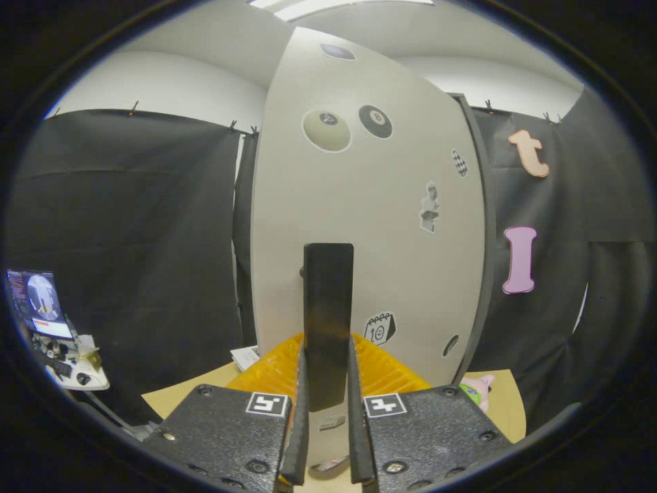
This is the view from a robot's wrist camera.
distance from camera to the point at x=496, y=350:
67.0 cm
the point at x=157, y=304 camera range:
73.3 cm
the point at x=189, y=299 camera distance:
86.9 cm
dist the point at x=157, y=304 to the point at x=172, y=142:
85.2 cm
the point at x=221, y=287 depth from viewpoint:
101.1 cm
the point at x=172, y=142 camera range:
75.2 cm
